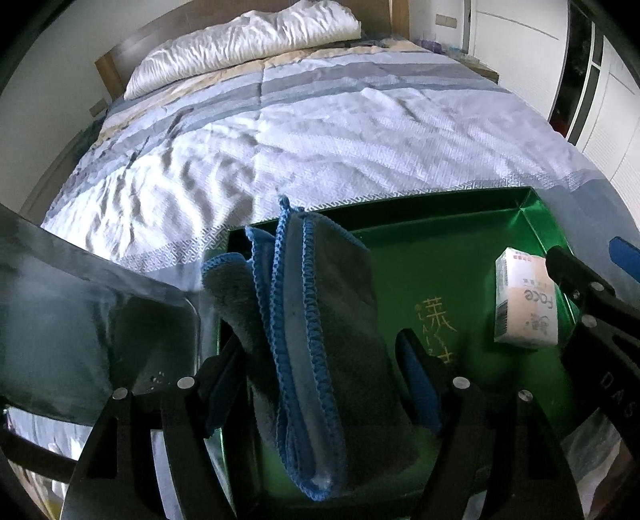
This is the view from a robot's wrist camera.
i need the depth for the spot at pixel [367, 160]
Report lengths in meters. Depth: 0.253 m.
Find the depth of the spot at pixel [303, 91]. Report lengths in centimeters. I'd estimate 41.4 cm.
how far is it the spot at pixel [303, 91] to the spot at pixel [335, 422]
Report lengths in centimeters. My estimate is 55.0 cm.
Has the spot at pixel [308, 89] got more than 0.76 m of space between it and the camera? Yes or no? No.
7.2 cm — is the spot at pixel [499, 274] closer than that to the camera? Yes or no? No.
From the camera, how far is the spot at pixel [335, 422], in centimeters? I'd say 6.3 cm.
